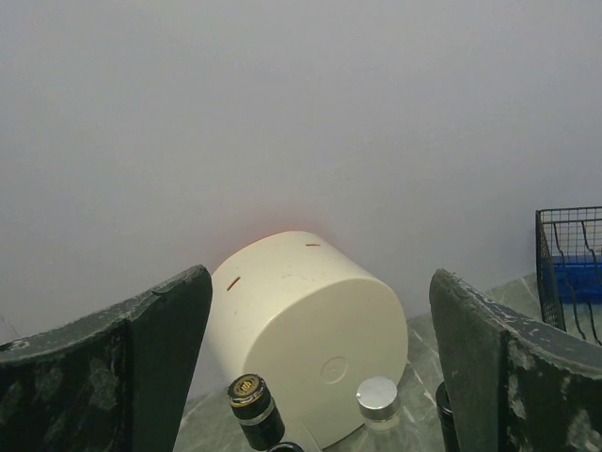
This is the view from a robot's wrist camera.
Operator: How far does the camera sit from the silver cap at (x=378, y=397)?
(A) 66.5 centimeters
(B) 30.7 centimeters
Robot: (B) 30.7 centimeters
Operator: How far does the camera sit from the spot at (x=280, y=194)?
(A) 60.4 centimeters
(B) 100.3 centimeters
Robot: (A) 60.4 centimeters
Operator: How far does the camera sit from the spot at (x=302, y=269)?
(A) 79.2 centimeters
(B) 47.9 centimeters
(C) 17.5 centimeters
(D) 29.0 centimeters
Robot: (B) 47.9 centimeters
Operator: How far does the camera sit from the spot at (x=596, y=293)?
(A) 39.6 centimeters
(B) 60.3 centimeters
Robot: (B) 60.3 centimeters
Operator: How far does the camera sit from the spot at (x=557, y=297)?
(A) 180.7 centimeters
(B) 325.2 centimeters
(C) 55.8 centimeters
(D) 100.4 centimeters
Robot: (C) 55.8 centimeters
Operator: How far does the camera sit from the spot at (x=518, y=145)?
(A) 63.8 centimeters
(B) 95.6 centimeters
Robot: (A) 63.8 centimeters
